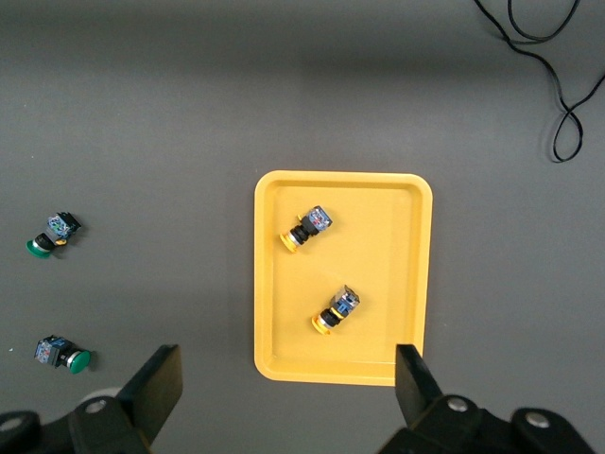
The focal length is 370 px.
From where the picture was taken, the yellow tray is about 0.587 m away.
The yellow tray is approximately 0.267 m in width.
